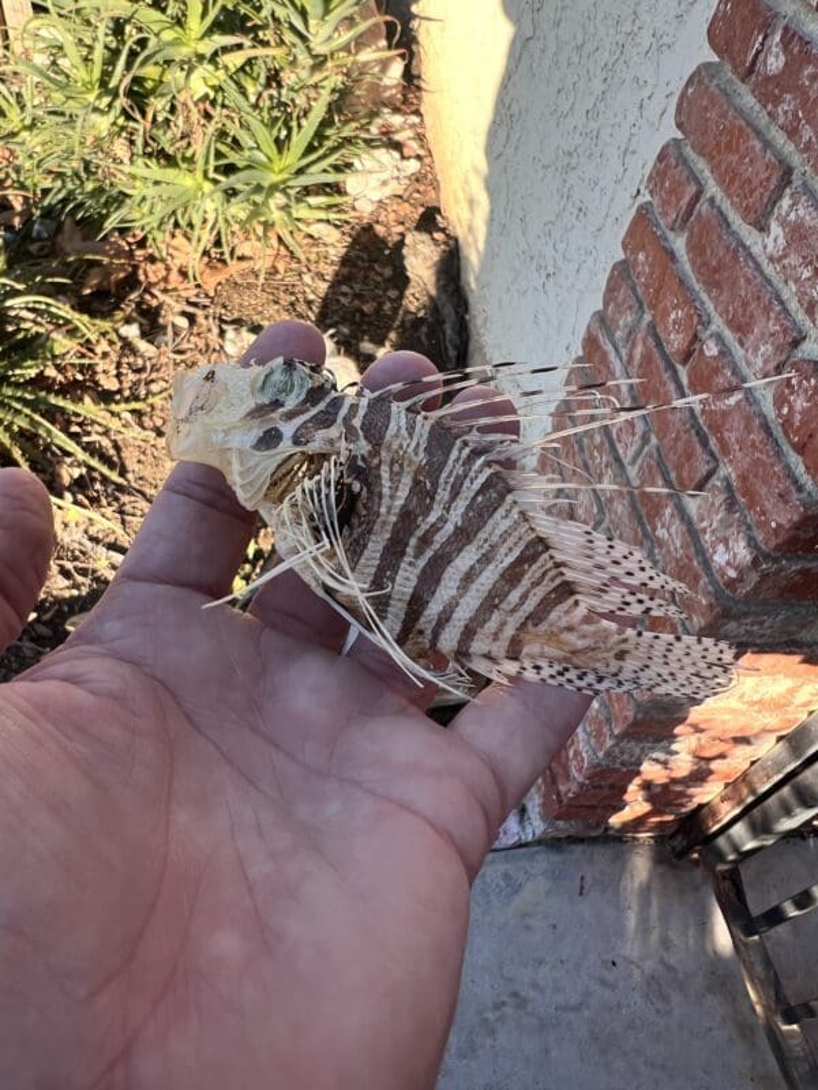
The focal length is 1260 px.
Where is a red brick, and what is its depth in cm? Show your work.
Position in the image: (675, 544)
Opposite edges: (642, 461), (708, 623)
Span in pixels = √((708 - 642)² + (623 - 461)²) = 175 px
Actual span ≈ 15.0 cm
Distance from the camera = focal length · actual span / span in pixels = 1260 · 15.0 / 175 = 108.0 cm
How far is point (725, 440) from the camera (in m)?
1.008
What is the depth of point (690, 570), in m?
1.058
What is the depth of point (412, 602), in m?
0.960
